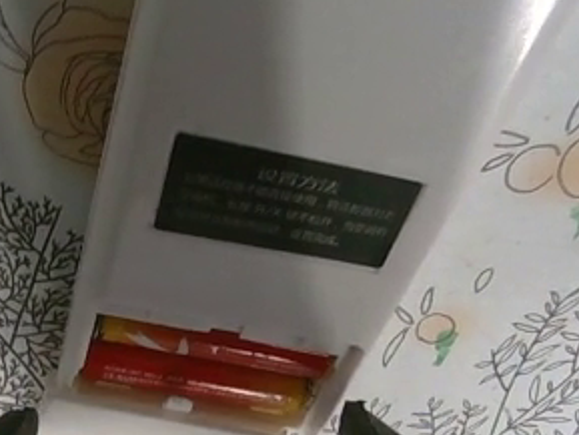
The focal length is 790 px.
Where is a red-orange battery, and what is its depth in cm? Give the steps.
Location: (209, 383)
Edge pixels: (86, 359), (305, 400)
Apparent size = √((305 − 86)² + (400 − 359)²) = 223 px
Real size ≈ 4.2 cm
Depth = focal length × real size / apparent size = 790 × 4.2 / 223 = 14.9 cm
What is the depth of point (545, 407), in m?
0.179
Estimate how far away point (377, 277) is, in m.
0.127
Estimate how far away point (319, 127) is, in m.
0.107
